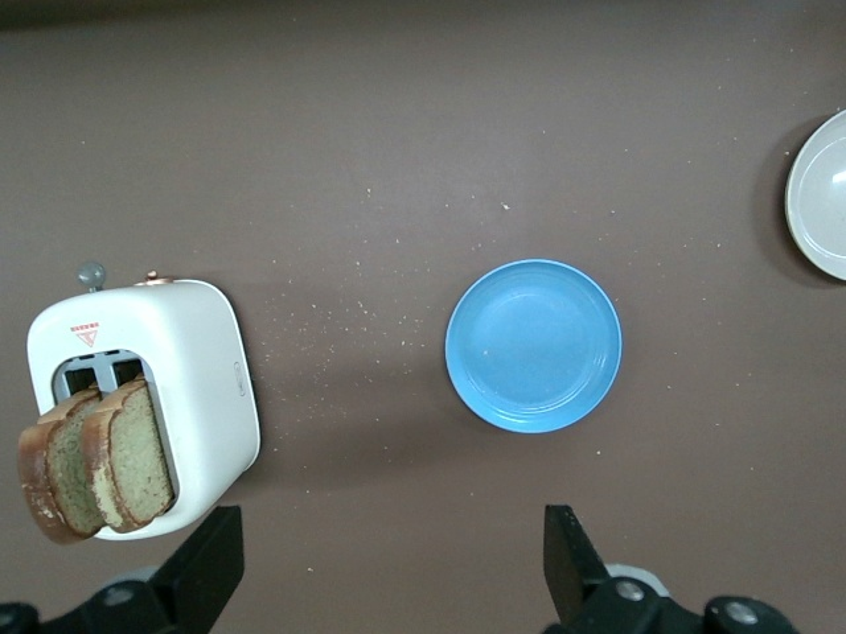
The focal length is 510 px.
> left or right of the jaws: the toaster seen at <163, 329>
left
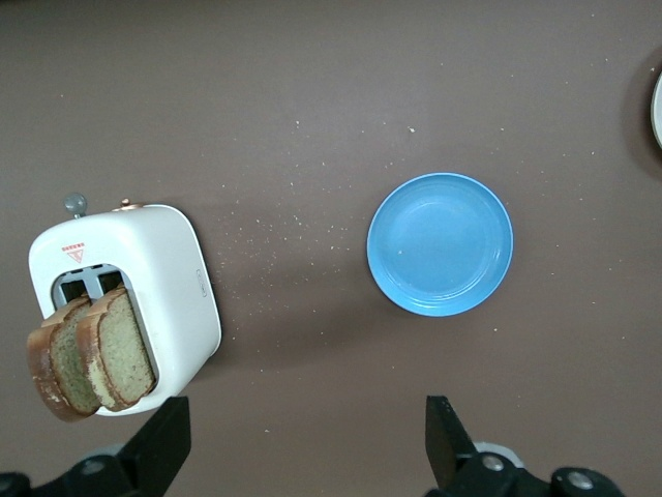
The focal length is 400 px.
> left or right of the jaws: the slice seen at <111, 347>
left
